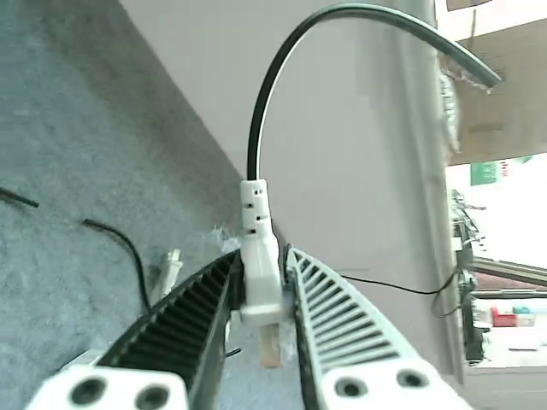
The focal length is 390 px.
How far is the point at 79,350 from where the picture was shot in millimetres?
284

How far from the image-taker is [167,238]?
1.344ft

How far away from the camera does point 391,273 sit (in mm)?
636

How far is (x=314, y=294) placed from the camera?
0.106 metres

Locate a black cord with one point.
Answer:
(273, 73)

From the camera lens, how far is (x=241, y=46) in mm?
381

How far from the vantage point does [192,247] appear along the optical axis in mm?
446

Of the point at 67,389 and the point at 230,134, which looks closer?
the point at 67,389

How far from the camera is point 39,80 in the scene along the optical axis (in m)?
0.303

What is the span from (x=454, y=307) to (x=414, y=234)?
0.217 meters

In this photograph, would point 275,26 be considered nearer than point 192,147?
Yes

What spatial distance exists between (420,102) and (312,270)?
315 mm

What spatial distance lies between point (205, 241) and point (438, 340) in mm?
563

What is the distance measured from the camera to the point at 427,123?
394 mm

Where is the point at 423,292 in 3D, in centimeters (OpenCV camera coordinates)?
(24.9, 14.3, 64.0)

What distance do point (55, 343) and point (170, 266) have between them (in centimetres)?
12.4

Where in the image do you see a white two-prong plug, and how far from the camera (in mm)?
(256, 225), 123 mm

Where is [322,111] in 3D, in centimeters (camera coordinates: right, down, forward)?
(5.4, -10.3, 41.9)

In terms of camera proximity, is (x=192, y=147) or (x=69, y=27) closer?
(x=69, y=27)
